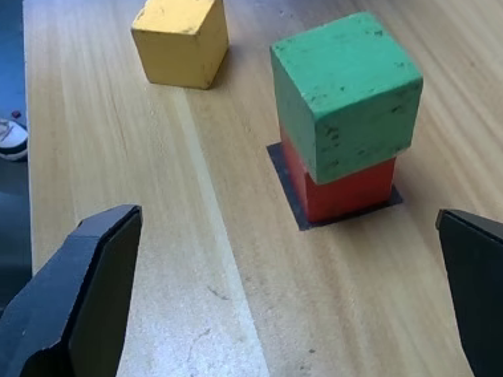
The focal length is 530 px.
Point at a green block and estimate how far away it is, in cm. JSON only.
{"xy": [349, 94], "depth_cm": 17.3}
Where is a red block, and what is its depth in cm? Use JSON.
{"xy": [341, 190], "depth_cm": 22.5}
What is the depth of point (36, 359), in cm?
7.7
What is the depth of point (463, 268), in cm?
11.3
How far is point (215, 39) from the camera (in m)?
0.297
